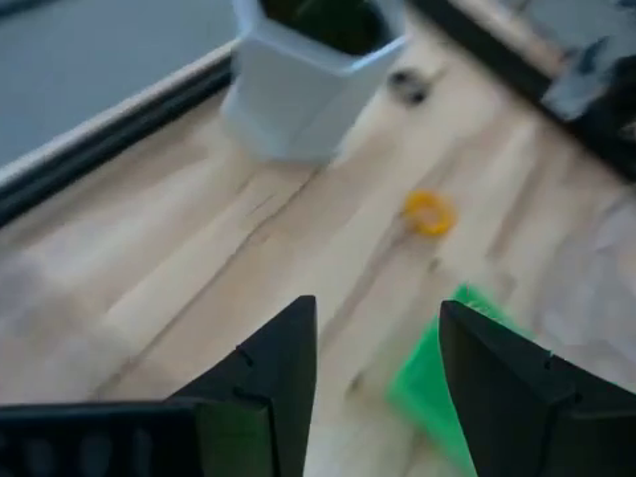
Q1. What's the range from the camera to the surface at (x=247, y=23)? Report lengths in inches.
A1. approximately 11.7 in

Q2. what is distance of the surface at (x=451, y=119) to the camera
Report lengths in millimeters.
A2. approximately 526 mm

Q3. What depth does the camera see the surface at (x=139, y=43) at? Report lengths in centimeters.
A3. approximately 158.4 cm

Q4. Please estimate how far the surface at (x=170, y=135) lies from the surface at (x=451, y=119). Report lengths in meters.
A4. approximately 0.330 m

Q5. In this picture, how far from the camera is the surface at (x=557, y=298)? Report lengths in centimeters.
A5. approximately 44.4 cm

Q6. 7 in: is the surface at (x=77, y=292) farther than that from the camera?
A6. yes

